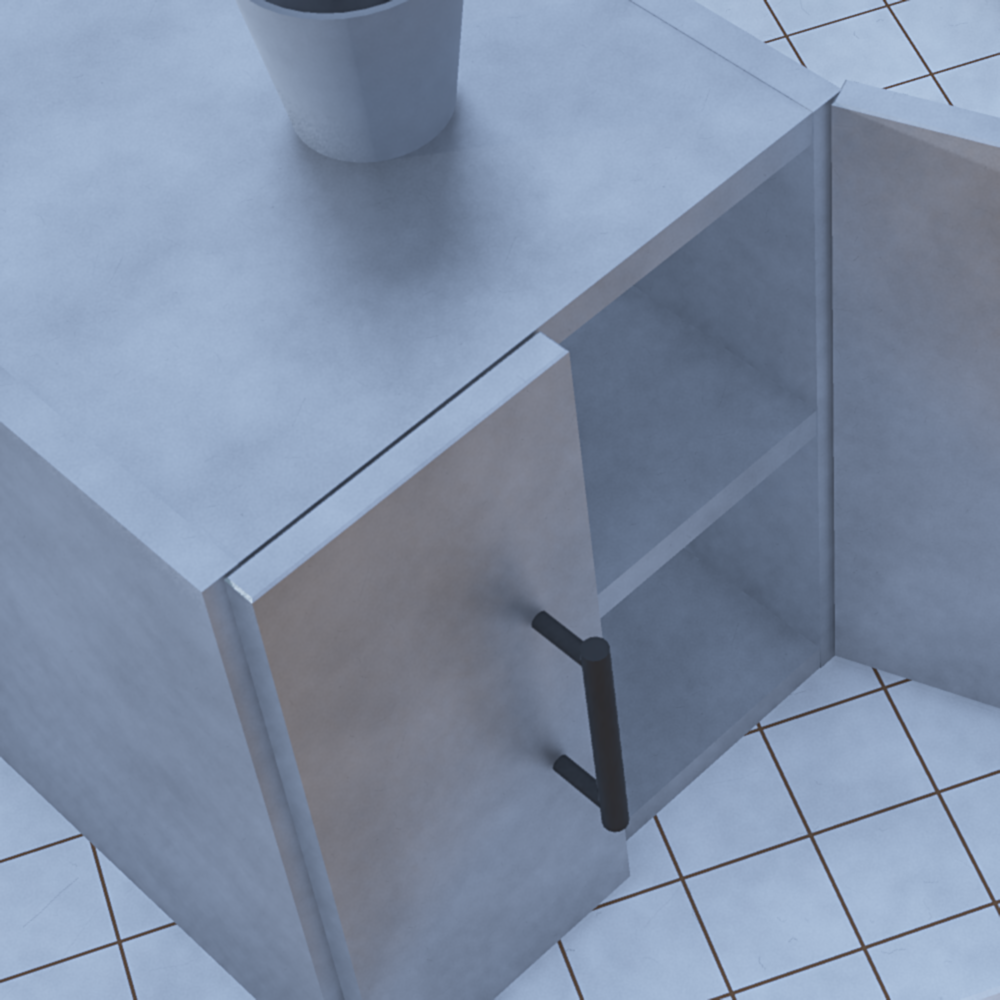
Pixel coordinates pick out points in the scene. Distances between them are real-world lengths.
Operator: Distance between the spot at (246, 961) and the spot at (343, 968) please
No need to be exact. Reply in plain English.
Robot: Around 9 centimeters.
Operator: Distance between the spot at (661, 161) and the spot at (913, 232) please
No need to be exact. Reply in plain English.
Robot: Around 11 centimeters.
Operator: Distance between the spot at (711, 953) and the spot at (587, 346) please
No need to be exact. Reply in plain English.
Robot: Around 26 centimeters.
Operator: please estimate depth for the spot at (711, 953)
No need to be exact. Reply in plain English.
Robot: It's 119 centimeters away.
